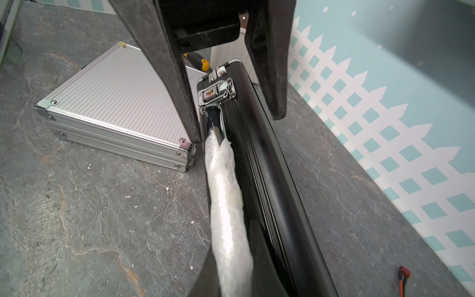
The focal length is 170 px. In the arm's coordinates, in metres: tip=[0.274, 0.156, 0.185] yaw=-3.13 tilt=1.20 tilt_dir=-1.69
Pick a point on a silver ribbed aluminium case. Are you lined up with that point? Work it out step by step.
Silver ribbed aluminium case: at (111, 110)
Going straight down, the gripper lands at: (191, 272)
Error right in the picture: about -0.158 m
Error up in the picture: about 0.172 m
Picture right, in the arm's axes = (cos(yaw), sin(yaw)) = (cos(-3.13), sin(-3.13)) = (-1.000, -0.012)
Picture up, in the arm's axes = (-sin(yaw), cos(yaw)) = (0.012, -1.000)
Move = error right * picture right + error up * picture up = -0.158 * (-1.000, -0.012) + 0.172 * (0.012, -1.000) = (0.160, -0.170) m
New position = tip + move = (0.274, 0.156) + (0.160, -0.170) = (0.434, -0.014) m
Distance to move = sqrt(0.160^2 + (-0.170)^2) = 0.233 m
Lined up (within 0.02 m)? 0.233 >= 0.02, so no
